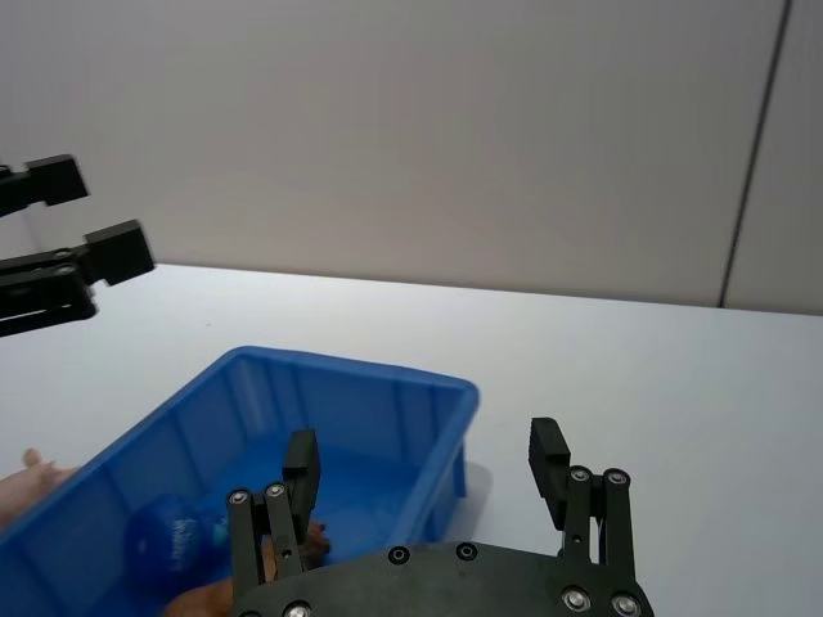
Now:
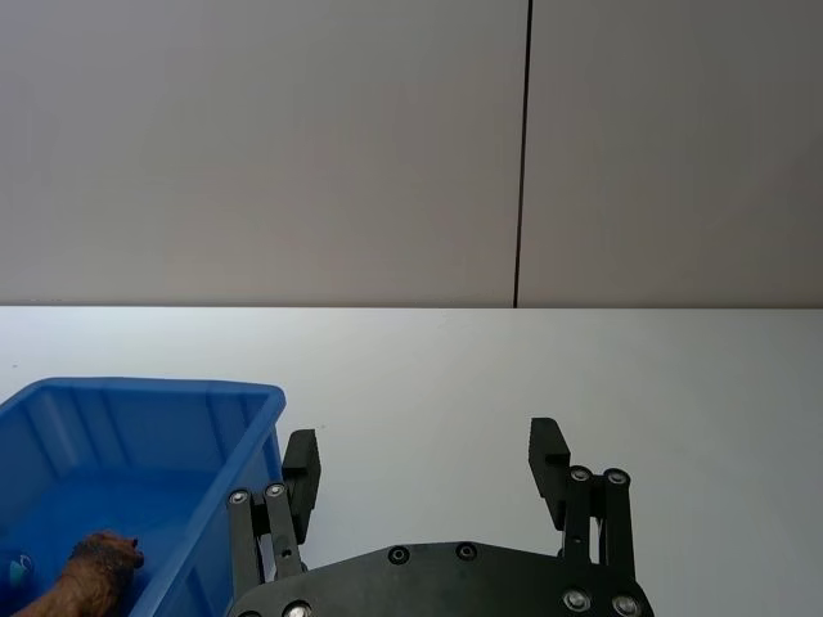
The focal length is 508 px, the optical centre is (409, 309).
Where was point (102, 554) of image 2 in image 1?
hidden
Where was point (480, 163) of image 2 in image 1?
[702, 134]
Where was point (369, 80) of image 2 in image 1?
[576, 37]
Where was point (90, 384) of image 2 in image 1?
[282, 357]
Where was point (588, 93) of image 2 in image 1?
out of view
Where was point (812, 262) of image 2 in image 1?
out of view
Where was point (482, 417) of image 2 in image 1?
[694, 438]
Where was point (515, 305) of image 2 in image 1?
[721, 304]
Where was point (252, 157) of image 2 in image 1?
[436, 127]
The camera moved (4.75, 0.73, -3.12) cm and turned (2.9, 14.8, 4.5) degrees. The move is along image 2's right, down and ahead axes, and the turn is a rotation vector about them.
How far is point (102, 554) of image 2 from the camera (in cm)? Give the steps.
Match in image 1: hidden, so can't triangulate
Depth by eye ~ 25.8 cm
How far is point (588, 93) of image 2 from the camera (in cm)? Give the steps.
Match in image 1: out of view, so can't triangulate
Depth by eye ~ 47.5 cm
